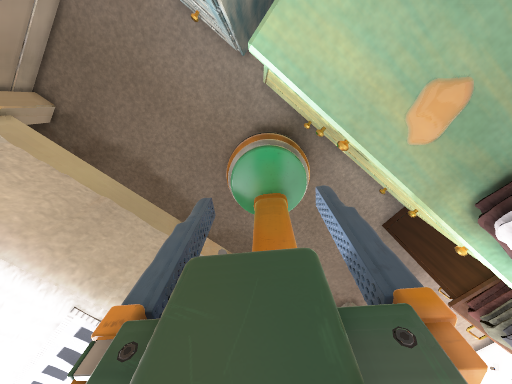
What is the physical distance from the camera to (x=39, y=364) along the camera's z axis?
0.59 meters

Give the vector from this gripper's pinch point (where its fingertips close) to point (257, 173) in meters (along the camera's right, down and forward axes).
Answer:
(0.000, -0.090, 0.775)

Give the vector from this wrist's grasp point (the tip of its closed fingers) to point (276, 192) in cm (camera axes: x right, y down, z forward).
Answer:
(8.9, -0.5, 80.9)

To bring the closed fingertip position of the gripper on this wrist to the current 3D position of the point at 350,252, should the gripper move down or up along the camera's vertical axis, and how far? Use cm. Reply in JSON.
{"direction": "down", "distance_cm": 2.1}

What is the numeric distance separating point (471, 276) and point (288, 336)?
113.4cm

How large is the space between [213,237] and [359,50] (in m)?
1.21

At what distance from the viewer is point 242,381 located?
2.7 cm

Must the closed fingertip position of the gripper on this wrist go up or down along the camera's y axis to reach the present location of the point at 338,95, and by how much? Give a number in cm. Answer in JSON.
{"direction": "up", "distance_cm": 15.3}

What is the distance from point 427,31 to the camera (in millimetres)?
286

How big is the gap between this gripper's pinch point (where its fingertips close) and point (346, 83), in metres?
0.26

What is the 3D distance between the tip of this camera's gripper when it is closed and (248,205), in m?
0.84

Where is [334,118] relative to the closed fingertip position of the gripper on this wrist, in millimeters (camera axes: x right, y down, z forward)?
(117, -123, 164)

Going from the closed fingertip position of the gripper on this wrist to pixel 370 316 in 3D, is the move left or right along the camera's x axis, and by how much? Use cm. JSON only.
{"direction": "right", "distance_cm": 2.3}

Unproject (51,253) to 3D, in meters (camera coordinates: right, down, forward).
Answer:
(-0.507, 0.152, 0.523)

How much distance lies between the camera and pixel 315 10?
11.02 inches

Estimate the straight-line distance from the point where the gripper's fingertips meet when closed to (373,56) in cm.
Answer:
28.7

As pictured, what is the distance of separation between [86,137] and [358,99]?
1.31 meters

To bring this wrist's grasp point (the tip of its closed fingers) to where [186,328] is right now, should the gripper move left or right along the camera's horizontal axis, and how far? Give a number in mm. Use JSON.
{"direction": "left", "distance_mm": 17}

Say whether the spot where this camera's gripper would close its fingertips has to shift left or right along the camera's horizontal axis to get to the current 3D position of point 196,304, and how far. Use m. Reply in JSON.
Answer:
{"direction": "left", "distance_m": 0.017}

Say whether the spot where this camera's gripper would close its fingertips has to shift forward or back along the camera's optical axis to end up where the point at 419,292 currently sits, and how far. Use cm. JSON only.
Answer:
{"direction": "back", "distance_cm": 10.0}
